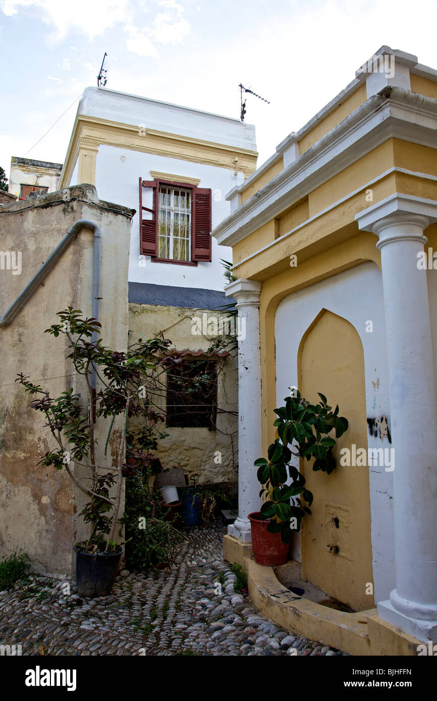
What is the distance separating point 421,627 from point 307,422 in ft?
5.37

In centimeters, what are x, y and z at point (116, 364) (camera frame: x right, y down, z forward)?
(-96, 14, 420)

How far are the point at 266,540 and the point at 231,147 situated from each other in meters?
8.54

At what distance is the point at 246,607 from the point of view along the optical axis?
13.1 feet

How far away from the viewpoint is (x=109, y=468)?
4320mm

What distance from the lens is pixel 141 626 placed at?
3588 mm

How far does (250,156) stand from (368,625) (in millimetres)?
9641

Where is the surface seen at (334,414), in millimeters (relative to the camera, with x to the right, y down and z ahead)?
(990, 550, 3822)

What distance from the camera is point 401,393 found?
9.39 feet

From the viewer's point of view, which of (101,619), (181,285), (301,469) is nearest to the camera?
(101,619)

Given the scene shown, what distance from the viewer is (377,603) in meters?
3.08

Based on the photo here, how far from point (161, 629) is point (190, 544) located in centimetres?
224

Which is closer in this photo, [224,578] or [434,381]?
[434,381]

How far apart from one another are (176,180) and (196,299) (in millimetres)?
2940

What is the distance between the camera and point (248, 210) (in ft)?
16.3

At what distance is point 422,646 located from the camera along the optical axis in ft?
8.20

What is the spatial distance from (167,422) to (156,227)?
416 centimetres

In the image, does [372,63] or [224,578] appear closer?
[372,63]

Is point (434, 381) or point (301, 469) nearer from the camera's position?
point (434, 381)

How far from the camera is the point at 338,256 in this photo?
3.99 m

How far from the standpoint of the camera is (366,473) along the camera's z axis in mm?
3658

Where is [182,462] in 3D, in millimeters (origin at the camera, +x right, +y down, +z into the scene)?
(-561, 1770, 7051)

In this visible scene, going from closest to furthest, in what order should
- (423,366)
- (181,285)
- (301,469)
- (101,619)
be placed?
(423,366) → (101,619) → (301,469) → (181,285)
